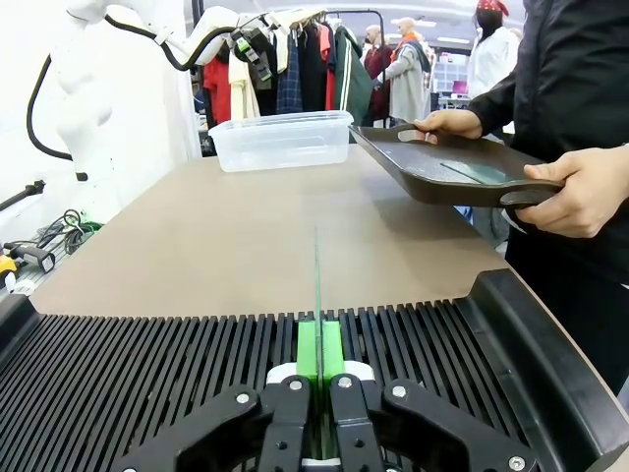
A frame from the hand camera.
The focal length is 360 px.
Find the depth of the black rack near <147, 364>. No need to be exact.
23 centimeters
please estimate depth for the box near <283, 140>
No need to be exact.
74 centimeters
Please give distance of the black rack near <147, 364> from the box near <283, 140>. No need to be exact.
60 centimeters
I want to know how far pixel <140, 403> is from the camera. No need to be exact.
20 centimeters
does pixel <221, 332> sit further than 60 centimeters away from the lens
Return a boolean.
false
